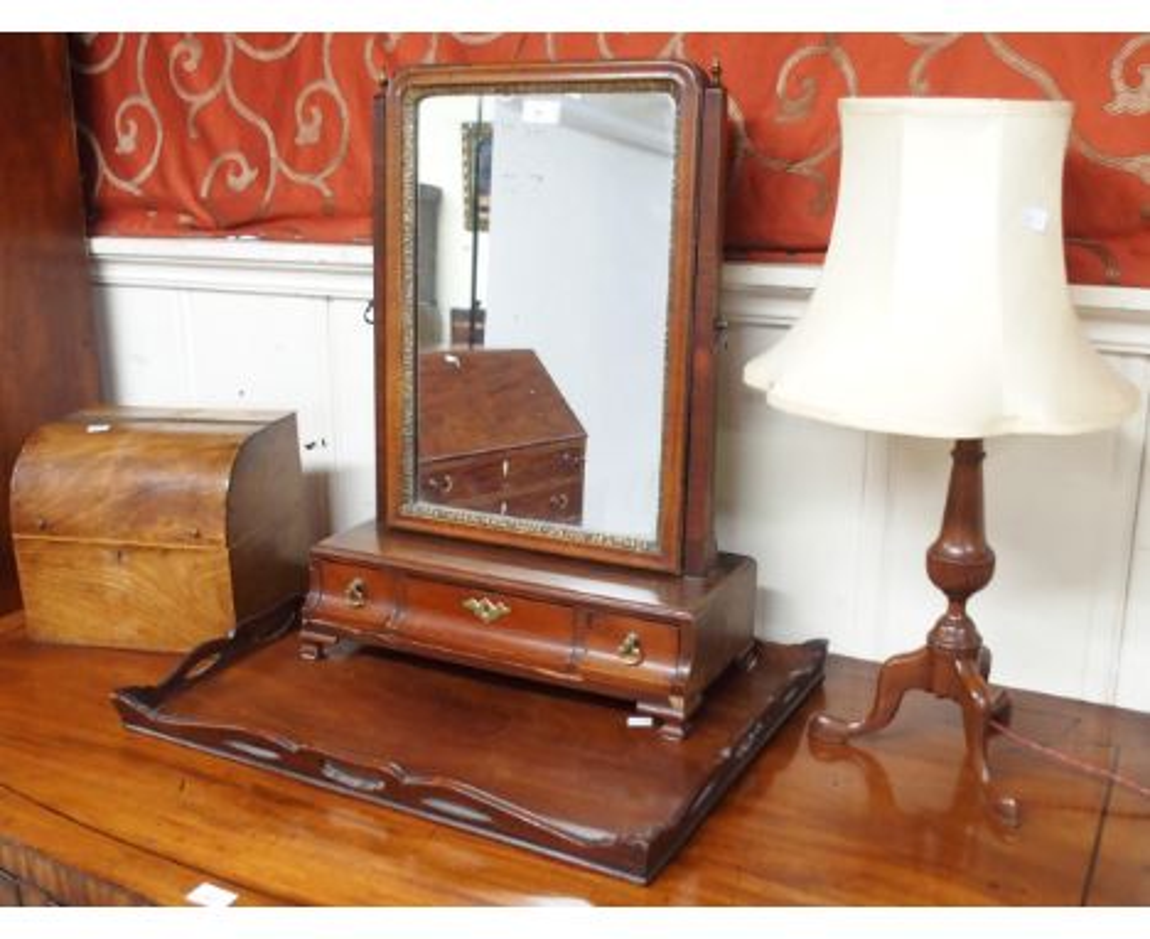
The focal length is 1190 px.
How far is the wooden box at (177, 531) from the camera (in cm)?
139.6
